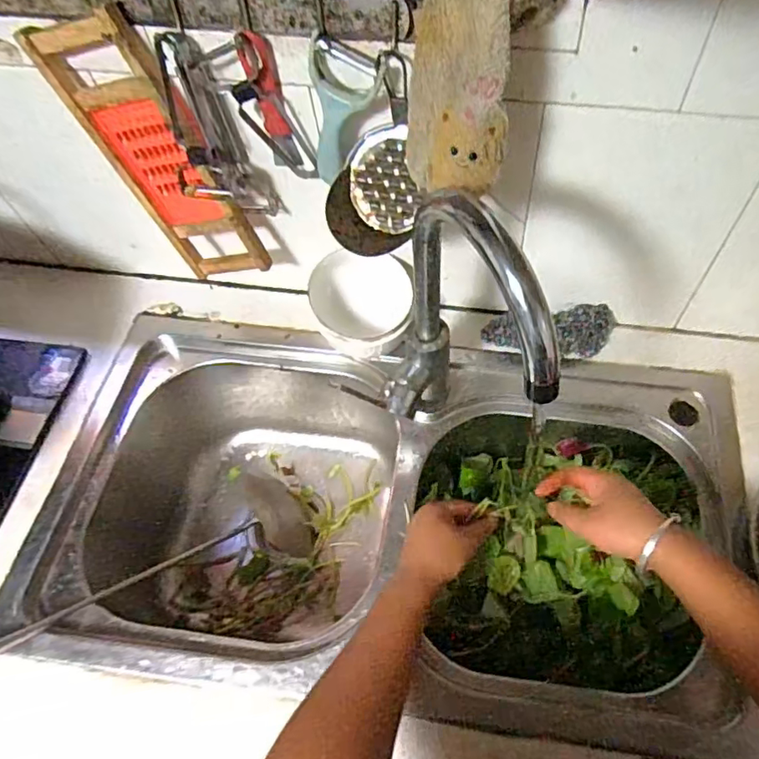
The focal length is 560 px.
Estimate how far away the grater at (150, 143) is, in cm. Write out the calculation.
Endpoints: (65, 20), (258, 269)
Real size ≈ 30.2 cm
Size in the image = √((258 − 65)² + (269 − 20)²) = 315 px
Depth = focal length × real size / size in the image = 560 × 30.2 / 315 = 53.7 cm
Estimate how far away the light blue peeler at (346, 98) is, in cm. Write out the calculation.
Endpoints: (380, 59), (321, 179)
Real size ≈ 11.4 cm
Size in the image = √((380 − 321)² + (179 − 59)²) = 134 px
Depth = focal length × real size / size in the image = 560 × 11.4 / 134 = 47.6 cm
